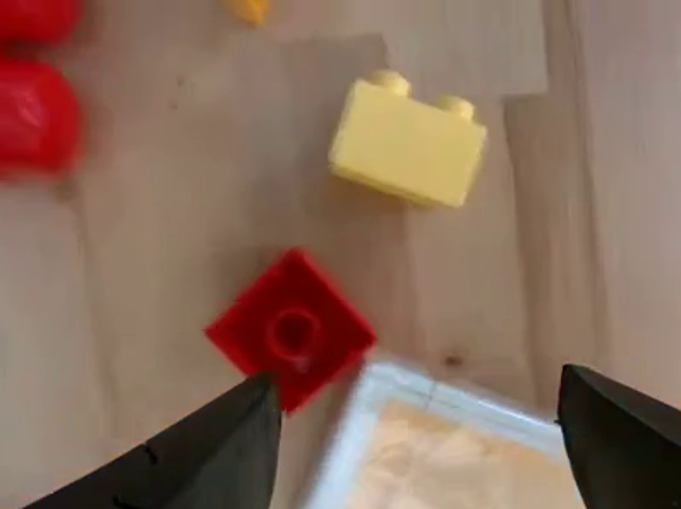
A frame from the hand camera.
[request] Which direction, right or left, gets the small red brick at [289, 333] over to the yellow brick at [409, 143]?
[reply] right
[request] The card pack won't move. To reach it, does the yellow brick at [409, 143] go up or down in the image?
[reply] down
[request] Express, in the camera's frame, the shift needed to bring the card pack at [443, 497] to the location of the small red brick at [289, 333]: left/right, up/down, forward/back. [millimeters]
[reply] left: 41 / up: 46 / back: 11
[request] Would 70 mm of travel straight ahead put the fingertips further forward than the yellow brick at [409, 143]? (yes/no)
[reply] Yes.
